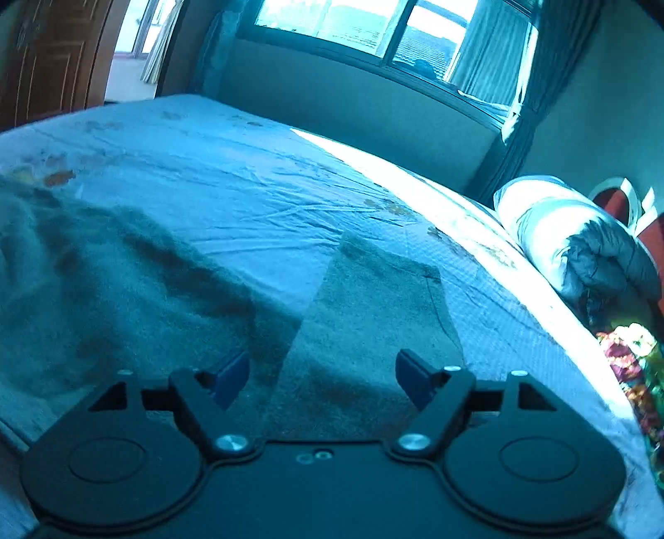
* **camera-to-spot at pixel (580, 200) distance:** 62.5 centimetres
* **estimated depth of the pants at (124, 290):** 18.8 centimetres
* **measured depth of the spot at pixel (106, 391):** 7.0 centimetres
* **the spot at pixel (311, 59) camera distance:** 132.0 centimetres
